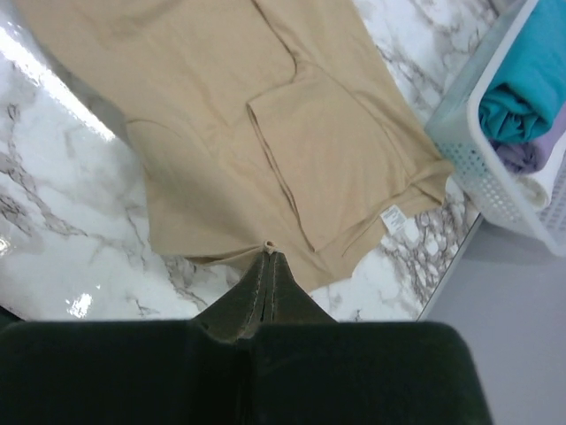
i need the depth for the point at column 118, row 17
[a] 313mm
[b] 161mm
[a] 313mm

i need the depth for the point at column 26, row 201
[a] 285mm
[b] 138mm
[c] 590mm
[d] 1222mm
[a] 285mm

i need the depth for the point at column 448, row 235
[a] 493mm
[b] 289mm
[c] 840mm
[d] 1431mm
[a] 493mm

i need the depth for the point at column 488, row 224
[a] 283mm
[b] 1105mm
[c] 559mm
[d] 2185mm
[c] 559mm

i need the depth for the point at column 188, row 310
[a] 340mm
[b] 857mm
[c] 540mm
[a] 340mm

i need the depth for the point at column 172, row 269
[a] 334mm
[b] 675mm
[a] 334mm

